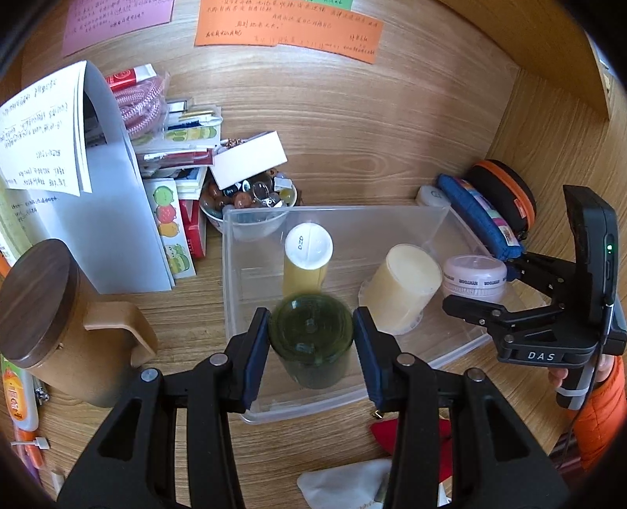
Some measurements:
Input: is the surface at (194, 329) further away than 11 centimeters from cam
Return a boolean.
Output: true
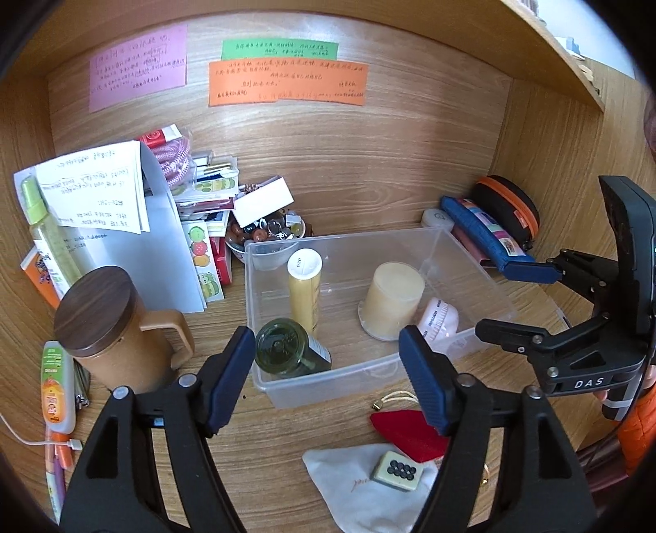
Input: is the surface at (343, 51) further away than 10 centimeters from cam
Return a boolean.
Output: true
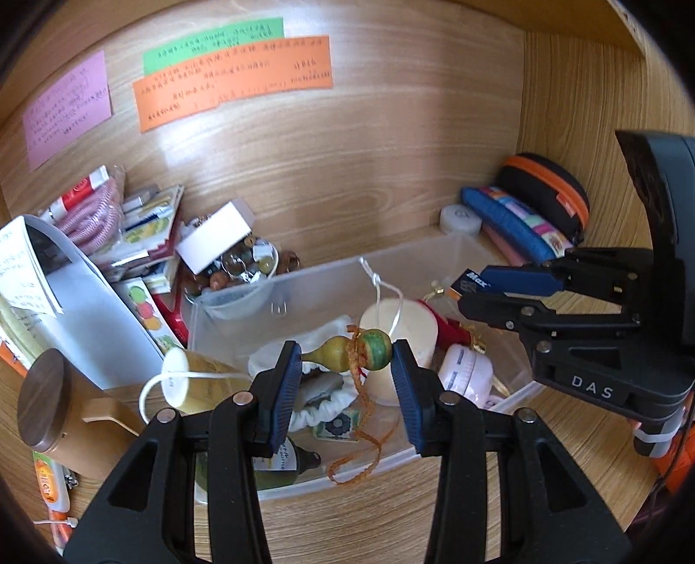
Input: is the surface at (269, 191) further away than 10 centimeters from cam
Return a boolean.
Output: true
